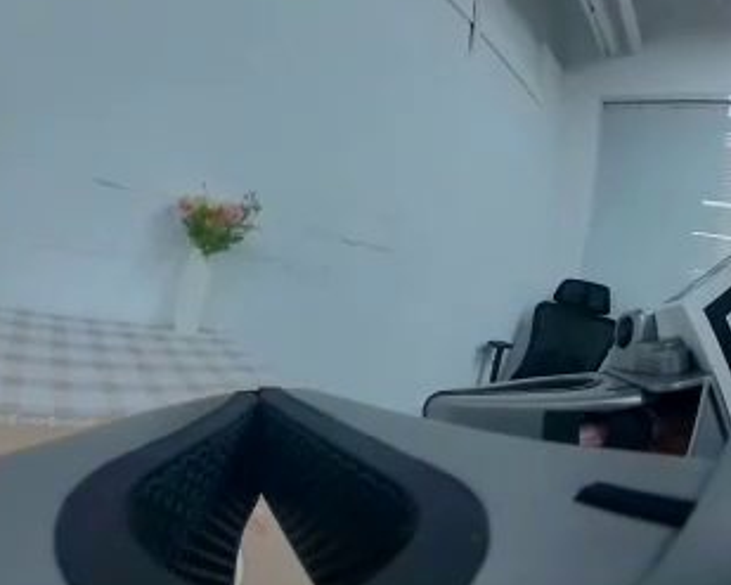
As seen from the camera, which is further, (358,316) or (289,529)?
(358,316)

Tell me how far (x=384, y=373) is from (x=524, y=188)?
1.364 m

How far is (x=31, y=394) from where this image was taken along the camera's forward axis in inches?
13.72

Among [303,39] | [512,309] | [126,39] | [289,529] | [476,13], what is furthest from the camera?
[512,309]

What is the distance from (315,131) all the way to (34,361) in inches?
34.32

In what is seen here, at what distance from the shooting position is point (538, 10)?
1.953 meters

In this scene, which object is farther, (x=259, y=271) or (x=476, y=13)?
(x=476, y=13)

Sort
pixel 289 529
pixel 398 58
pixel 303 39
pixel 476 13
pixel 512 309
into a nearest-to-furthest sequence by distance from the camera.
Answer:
pixel 289 529 → pixel 303 39 → pixel 398 58 → pixel 476 13 → pixel 512 309

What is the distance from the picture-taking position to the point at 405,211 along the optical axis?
1.310m

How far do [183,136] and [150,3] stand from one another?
32.2cm

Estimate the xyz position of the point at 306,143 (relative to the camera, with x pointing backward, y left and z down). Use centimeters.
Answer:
(-92.4, 14.9, -41.0)

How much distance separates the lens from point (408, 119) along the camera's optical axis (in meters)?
1.204

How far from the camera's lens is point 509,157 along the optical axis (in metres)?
1.852

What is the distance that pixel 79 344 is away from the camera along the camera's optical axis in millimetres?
522

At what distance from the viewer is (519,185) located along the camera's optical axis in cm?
201.1

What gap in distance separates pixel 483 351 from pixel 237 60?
77.37 inches

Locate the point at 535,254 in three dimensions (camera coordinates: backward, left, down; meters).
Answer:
(-2.434, -1.144, -0.221)

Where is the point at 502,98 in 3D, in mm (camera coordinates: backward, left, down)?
(-1696, -748, -941)

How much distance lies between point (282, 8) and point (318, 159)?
438 millimetres

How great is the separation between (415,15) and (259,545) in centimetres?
152.3

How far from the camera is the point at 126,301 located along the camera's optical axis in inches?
27.25

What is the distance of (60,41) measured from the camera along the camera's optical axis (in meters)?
0.417

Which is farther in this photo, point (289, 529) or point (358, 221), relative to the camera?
point (358, 221)
